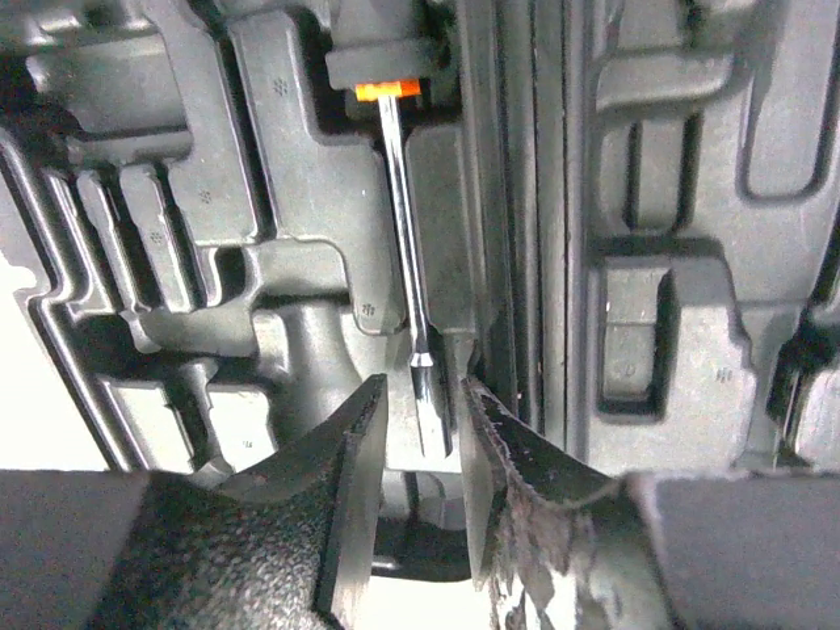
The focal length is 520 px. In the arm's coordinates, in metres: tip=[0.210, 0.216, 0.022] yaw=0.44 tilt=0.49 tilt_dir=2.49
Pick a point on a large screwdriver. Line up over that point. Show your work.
Large screwdriver: at (381, 58)
Spot straight below the gripper: (422, 385)
Offset right in the picture ≈ -0.004 m
Offset up in the picture ≈ 0.085 m
Picture right, in the arm's axes = (cos(yaw), sin(yaw)) = (cos(0.44), sin(0.44)) = (0.905, 0.426)
Picture up, in the arm's axes = (-sin(yaw), cos(yaw)) = (-0.426, 0.905)
Move = offset right × picture right + offset up × picture up = -0.004 × (0.905, 0.426) + 0.085 × (-0.426, 0.905) = (-0.040, 0.075) m
New position = tip + move = (0.210, 0.216) + (-0.040, 0.075) = (0.170, 0.291) m
Length of the move = √((-0.040)² + 0.075²) = 0.085 m
Lined up before the move (within 0.02 m)? 0.085 ≥ 0.02, so no
